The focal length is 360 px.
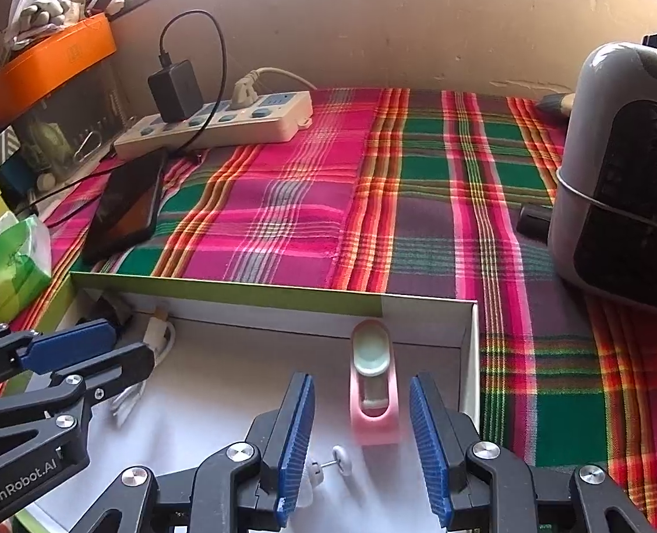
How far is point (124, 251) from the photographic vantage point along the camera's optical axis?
0.252 meters

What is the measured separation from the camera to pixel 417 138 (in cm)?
29.5

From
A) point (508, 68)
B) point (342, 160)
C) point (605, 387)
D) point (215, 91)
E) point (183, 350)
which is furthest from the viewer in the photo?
point (215, 91)

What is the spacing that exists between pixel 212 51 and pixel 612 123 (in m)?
0.502

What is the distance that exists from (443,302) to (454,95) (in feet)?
1.055

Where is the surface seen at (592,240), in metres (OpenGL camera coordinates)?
(0.120, 0.015, -0.131)

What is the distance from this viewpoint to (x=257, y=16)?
0.386 meters

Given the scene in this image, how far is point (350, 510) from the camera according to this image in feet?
0.372

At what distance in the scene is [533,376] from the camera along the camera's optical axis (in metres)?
0.137

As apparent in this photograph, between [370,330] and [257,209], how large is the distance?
0.145 meters

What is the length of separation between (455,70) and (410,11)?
0.094 metres

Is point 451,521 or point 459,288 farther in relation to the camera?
point 459,288

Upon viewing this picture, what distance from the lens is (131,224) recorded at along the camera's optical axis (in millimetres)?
261

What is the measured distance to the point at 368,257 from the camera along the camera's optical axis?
0.204 meters

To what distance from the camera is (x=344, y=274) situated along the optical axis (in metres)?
0.197

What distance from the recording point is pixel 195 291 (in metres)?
0.168

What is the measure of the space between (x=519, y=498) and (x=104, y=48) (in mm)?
639

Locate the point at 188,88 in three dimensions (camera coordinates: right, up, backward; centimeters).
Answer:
(-16.3, 20.5, -35.4)

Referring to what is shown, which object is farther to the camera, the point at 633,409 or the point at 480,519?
the point at 633,409

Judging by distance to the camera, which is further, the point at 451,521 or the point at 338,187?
the point at 338,187

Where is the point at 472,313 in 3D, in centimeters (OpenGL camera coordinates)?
(5.4, -1.7, -12.6)

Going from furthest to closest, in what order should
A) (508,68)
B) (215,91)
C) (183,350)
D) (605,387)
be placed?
(215,91), (508,68), (183,350), (605,387)

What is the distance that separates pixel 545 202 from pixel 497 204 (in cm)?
3.8
